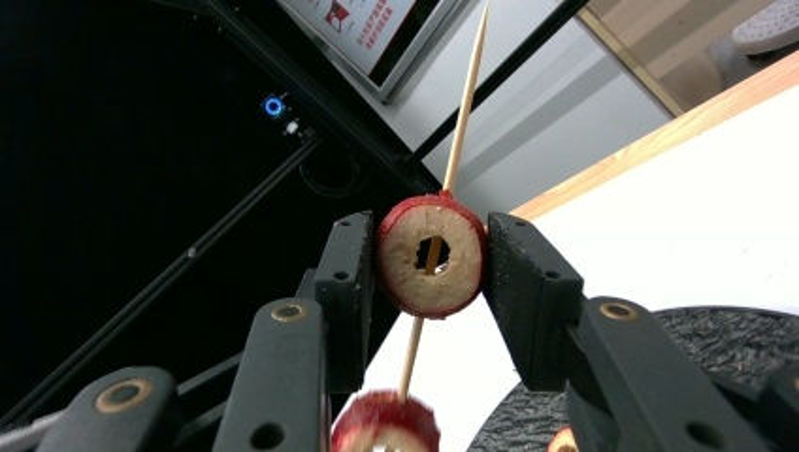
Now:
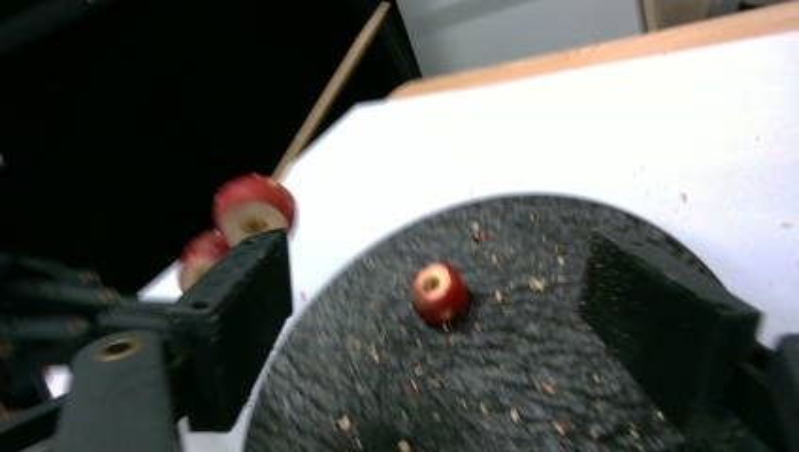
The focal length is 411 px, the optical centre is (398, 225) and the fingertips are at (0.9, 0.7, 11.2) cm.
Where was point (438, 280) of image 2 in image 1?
[573, 448]
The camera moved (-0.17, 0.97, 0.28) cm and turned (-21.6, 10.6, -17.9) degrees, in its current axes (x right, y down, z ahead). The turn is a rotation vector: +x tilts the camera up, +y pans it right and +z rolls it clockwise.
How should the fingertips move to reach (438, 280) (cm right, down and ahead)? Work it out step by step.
In image 1: (573, 448)
Lens distortion: small, but there's too little parallax to triangulate reliably
Estimated depth: about 20.8 cm
Right of the camera = (x - centre x) * depth / focal length = (438 - 398) * 20.8 / 411 = 2.0 cm
Down from the camera = (y - centre y) * depth / focal length = (280 - 225) * 20.8 / 411 = 2.8 cm
Offset = (right, down, depth) - fingertips = (2.0, 2.8, 20.8) - (0.9, 0.7, 11.2) = (1.1, 2.1, 9.6) cm
If I closed now, would that point be between the fingertips? no
